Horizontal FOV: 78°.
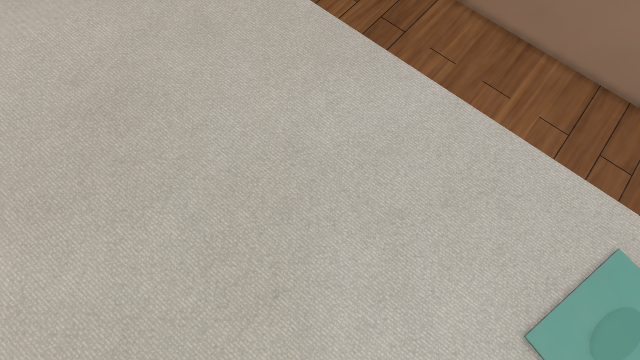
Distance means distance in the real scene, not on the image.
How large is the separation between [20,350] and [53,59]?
34.9cm

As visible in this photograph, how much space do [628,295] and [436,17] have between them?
144.2cm

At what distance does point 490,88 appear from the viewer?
1.483 meters

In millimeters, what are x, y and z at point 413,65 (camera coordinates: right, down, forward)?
(357, -437, 1507)

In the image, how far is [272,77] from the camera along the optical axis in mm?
517

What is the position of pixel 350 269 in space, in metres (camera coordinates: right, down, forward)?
(0.032, 0.095, 0.419)

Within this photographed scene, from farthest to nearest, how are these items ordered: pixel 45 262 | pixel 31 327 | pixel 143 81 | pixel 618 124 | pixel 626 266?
pixel 618 124 > pixel 143 81 > pixel 626 266 > pixel 45 262 > pixel 31 327

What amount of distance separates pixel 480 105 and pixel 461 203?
1118mm

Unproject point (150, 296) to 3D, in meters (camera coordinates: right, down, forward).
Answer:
(-0.170, 0.117, 0.396)

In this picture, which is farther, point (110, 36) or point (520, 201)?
point (110, 36)

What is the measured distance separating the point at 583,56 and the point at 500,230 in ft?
4.614

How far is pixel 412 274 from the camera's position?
421 millimetres

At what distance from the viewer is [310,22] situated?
561 mm

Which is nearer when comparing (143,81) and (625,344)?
(625,344)

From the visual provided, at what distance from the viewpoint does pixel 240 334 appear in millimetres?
386

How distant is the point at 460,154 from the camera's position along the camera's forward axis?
0.486 metres

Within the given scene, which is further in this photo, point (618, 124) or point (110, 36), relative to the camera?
point (618, 124)

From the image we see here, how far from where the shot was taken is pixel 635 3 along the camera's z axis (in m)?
1.264

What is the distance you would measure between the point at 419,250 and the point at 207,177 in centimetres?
25.2

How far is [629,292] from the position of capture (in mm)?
423

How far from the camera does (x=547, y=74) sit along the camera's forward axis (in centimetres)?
152.9

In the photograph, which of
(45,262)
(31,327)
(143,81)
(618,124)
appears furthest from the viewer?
(618,124)

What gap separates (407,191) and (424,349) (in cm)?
17.0
